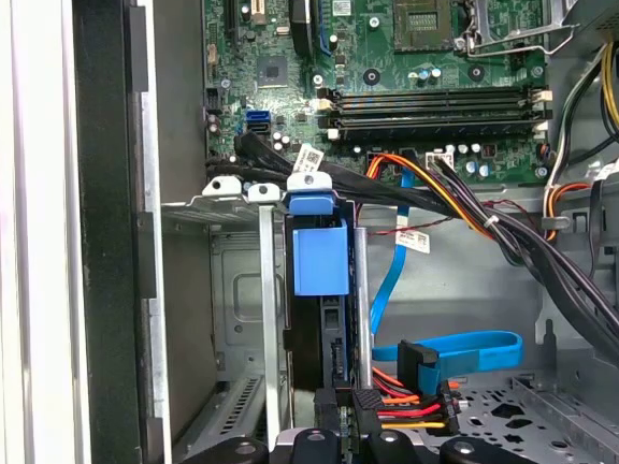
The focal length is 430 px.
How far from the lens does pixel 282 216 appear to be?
0.174 metres

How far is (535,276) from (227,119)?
0.228 m

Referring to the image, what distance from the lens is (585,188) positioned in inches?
10.61

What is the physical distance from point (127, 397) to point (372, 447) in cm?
9.3

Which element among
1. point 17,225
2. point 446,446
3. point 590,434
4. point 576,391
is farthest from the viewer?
point 17,225

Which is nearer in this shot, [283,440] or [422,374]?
[283,440]

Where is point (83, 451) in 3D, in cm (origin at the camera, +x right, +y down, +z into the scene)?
(-17.7, 17.2, 32.8)

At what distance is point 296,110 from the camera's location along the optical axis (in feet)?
1.019

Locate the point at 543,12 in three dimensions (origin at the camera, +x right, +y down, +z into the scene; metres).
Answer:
(0.166, -0.156, 0.301)

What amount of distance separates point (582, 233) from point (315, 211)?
187mm

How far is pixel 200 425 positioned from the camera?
233 mm

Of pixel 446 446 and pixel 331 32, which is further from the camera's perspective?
pixel 331 32

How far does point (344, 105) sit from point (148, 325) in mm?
207

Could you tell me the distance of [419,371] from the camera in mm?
174

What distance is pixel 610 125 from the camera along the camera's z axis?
27.9cm

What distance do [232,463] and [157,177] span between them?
10.5 centimetres

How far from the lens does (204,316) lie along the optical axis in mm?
289

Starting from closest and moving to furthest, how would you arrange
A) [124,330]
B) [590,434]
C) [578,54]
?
[124,330] < [590,434] < [578,54]

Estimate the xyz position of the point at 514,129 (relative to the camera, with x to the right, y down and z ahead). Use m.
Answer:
(0.141, -0.071, 0.290)

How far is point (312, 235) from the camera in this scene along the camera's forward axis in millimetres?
167

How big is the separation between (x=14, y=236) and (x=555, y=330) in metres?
0.398

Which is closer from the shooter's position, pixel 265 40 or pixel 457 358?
pixel 457 358

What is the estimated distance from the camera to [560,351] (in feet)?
0.978
